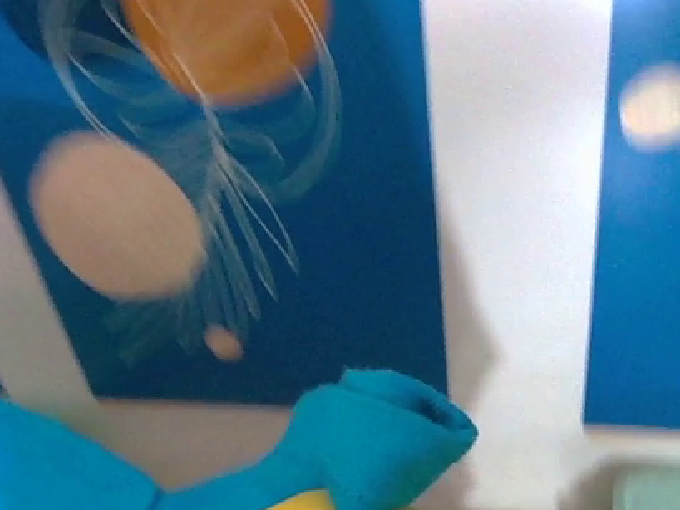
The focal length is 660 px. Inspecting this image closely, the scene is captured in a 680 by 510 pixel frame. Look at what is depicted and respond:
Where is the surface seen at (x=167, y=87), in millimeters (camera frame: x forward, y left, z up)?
(539, 141, 136)

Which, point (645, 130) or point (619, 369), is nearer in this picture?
point (645, 130)

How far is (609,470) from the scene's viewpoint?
63.2 cm

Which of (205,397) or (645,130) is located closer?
(645,130)

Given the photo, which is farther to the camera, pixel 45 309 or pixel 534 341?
pixel 45 309

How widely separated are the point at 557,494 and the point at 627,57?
439mm

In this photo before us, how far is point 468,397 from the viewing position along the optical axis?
0.627m

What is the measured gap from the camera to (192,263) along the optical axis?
623 mm

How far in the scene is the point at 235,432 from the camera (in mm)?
728

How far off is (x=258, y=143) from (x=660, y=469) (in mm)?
477

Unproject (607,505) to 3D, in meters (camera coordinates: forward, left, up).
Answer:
(0.655, -0.275, -0.258)

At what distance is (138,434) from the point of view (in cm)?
76.8

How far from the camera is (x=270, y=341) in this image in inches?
25.60

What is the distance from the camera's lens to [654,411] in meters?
0.586

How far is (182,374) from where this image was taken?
70.1 centimetres

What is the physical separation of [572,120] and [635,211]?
0.291ft

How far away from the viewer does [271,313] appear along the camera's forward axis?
631mm

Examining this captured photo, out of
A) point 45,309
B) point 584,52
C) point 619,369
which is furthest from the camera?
point 45,309

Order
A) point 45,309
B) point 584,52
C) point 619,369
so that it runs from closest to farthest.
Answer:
point 584,52, point 619,369, point 45,309

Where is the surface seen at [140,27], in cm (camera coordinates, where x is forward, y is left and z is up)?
(51.9, 15.6, 17.8)

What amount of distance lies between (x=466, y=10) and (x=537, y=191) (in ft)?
0.479

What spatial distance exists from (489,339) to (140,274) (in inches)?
13.46

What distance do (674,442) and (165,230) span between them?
514 millimetres
